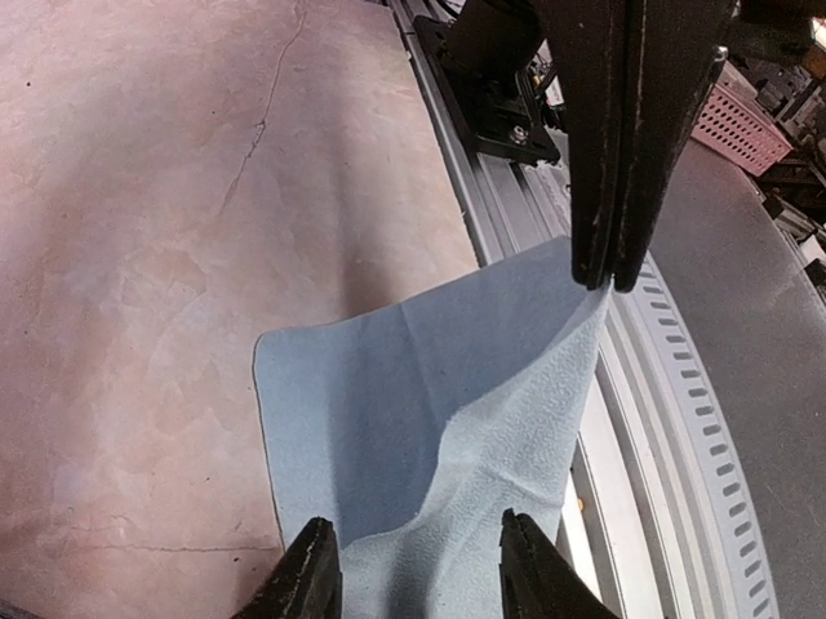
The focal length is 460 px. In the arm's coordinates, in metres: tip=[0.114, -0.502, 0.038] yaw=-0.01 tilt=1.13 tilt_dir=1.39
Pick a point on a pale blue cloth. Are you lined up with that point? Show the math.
Pale blue cloth: at (422, 379)
Going straight down, the gripper lands at: (393, 546)
Offset right in the picture ≈ 0.009 m
Offset up in the picture ≈ 0.052 m
Picture right, in the arm's axes = (cos(yaw), sin(yaw)) = (cos(-0.01), sin(-0.01)) = (1.000, -0.010)
Picture up, in the arm's axes = (-sin(yaw), cos(yaw)) = (0.010, 1.000)
Move = offset right * picture right + offset up * picture up = 0.009 * (1.000, -0.010) + 0.052 * (0.010, 1.000) = (0.010, 0.052) m
New position = tip + move = (0.114, -0.502) + (0.010, 0.052) = (0.124, -0.450) m
Length of the move = sqrt(0.010^2 + 0.052^2) = 0.053 m
Lined up (within 0.02 m)? 0.053 >= 0.02, so no
